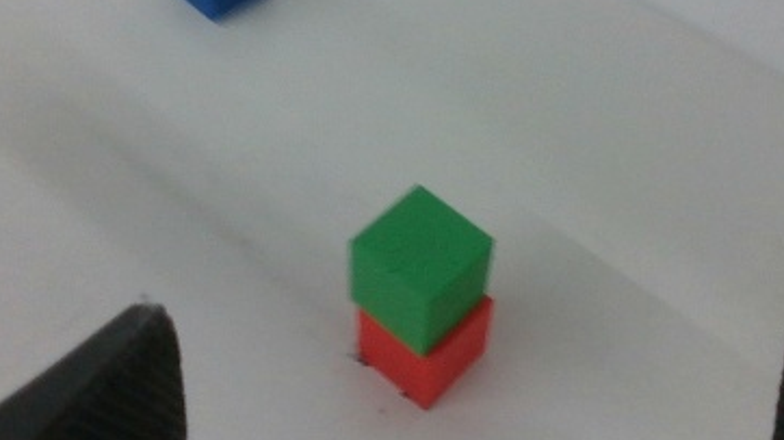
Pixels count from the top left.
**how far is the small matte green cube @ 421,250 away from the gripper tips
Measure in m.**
About 0.341 meters

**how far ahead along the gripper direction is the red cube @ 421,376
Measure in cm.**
About 32.0 centimeters

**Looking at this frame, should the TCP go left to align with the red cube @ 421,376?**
Yes

